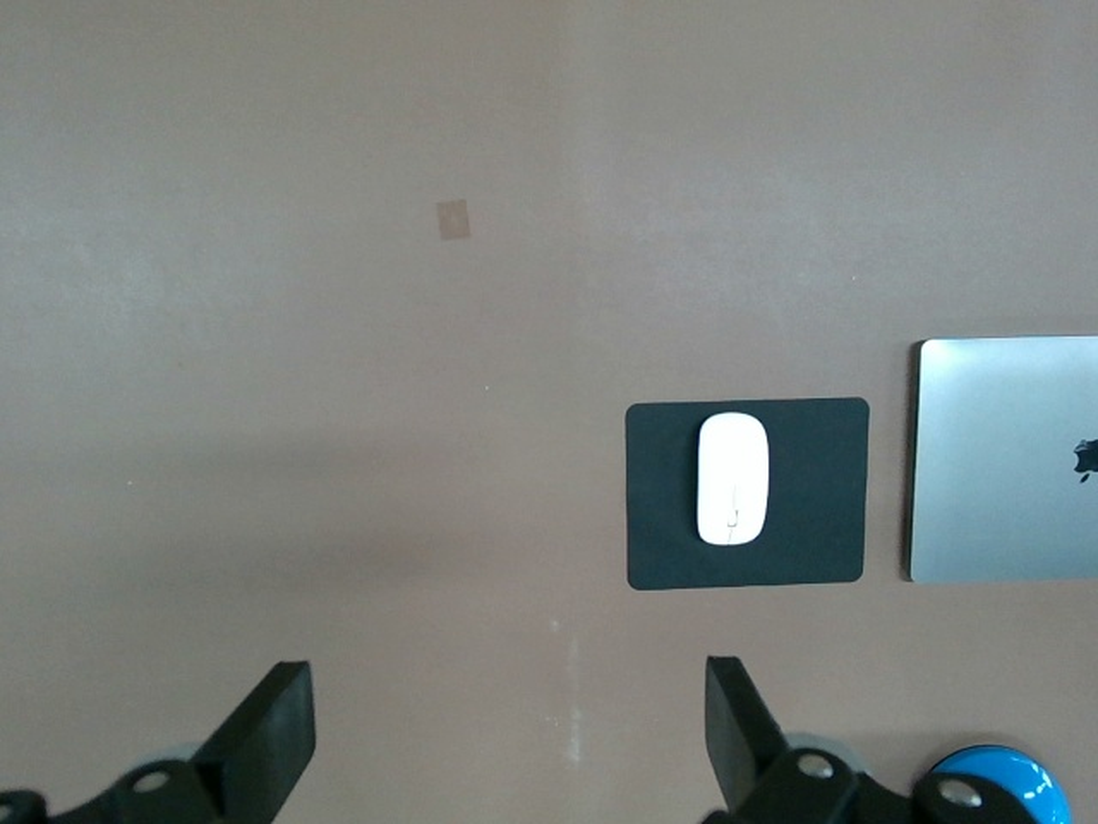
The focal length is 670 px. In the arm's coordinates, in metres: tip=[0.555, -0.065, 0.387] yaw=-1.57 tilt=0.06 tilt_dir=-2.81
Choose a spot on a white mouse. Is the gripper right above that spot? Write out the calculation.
White mouse: at (733, 447)
Where the gripper would land: (533, 426)
Error right in the picture: about 0.166 m
Error up in the picture: about -0.020 m
Picture right, in the arm's axes = (cos(yaw), sin(yaw)) = (cos(-1.57), sin(-1.57)) = (0.001, -1.000)
Picture up, in the arm's axes = (-sin(yaw), cos(yaw)) = (1.000, 0.001)
Move = error right * picture right + error up * picture up = 0.166 * (0.001, -1.000) + (-0.020) * (1.000, 0.001) = (-0.020, -0.166) m
Goal = tip + move = (0.555, -0.065) + (-0.020, -0.166) = (0.535, -0.231) m
Length of the move = sqrt((-0.020)^2 + (-0.166)^2) = 0.167 m
Lined up (within 0.02 m)? 0.167 >= 0.02, so no
